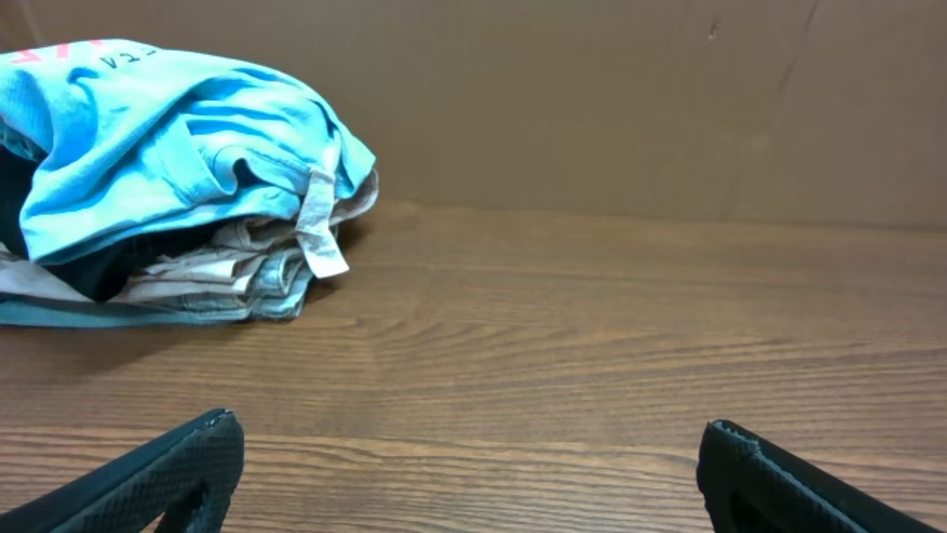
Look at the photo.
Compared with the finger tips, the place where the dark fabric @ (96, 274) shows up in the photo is higher.
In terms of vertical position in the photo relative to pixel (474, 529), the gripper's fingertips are further up.
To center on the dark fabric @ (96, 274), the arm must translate left.
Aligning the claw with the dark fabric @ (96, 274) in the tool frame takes 23.0 cm left and 5.9 cm down.
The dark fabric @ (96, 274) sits 28.9 cm from the camera.
